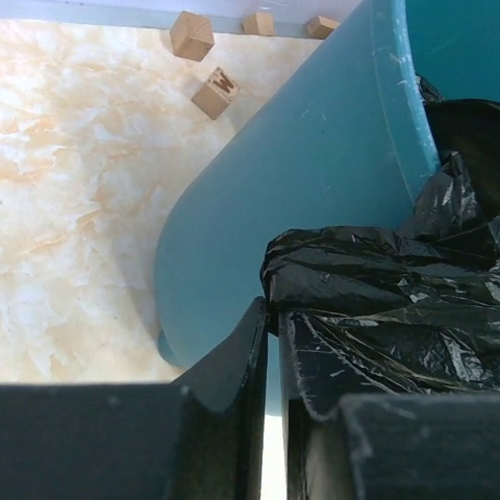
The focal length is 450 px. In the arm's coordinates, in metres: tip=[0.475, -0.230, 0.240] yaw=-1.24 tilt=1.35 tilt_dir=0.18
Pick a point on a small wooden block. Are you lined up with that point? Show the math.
Small wooden block: pixel (191, 33)
Spot straight below the gripper: (274, 308)
Error right in the image ≈ 0.020 m (measured parallel to the ground, though from here the point appears left of the landing spot)
Error up in the image ≈ 0.317 m
Image right, in the arm's axes = (cos(yaw), sin(yaw)) = (cos(-1.24), sin(-1.24)) = (0.325, -0.946)
Image up, in the arm's axes = (-sin(yaw), cos(yaw)) = (0.946, 0.325)
Move = error right · image right + error up · image up = 0.020 · (0.325, -0.946) + 0.317 · (0.946, 0.325) = (0.306, 0.084) m
Goal = tip + move = (0.475, -0.230) + (0.306, 0.084) = (0.781, -0.146) m
Length of the move = √(0.306² + 0.084²) = 0.317 m
Lined up (within 0.02 m)? 0.317 ≥ 0.02, so no
